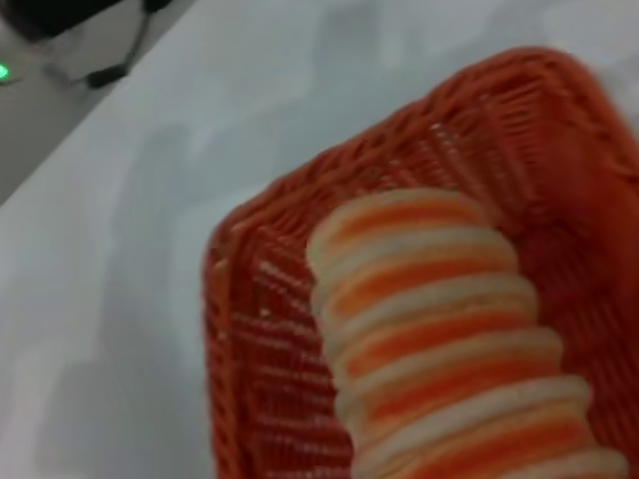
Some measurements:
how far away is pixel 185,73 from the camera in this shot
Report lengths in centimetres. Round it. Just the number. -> 62
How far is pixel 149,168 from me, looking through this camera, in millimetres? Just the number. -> 604
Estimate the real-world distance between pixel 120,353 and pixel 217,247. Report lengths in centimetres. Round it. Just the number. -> 18
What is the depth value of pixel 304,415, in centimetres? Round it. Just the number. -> 40
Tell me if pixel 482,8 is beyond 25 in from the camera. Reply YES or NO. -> NO
